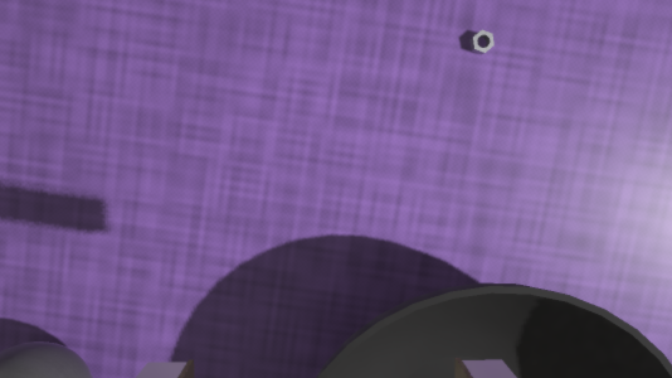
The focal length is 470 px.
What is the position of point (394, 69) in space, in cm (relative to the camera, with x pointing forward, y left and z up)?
(23.7, -2.9, 6.0)

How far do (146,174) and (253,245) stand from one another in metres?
0.066

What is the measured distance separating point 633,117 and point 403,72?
0.120m

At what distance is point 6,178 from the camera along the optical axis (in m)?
0.234

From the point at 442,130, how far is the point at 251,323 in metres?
0.142

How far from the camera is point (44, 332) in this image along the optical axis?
0.243 metres

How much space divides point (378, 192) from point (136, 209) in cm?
12.6

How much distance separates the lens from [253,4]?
0.759 feet

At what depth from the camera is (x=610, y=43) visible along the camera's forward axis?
24.0 centimetres

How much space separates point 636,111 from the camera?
0.244 m

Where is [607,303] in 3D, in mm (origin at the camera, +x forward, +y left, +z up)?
(253, -144, -61)

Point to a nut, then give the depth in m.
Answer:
[486,37], 0.234 m

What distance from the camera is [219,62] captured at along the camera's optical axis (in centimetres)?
23.3

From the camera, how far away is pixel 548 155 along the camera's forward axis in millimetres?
244

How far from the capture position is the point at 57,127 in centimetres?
23.3
